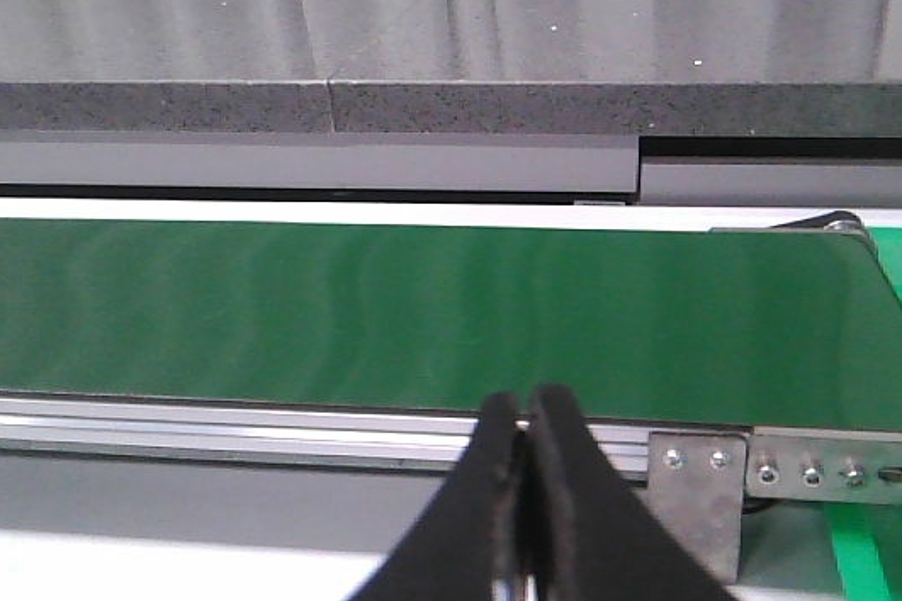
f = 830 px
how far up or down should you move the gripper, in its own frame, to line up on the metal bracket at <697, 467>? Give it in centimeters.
11.2 centimeters down
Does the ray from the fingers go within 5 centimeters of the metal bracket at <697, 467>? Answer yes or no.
no
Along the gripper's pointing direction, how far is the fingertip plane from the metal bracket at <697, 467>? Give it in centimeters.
14.9 centimeters
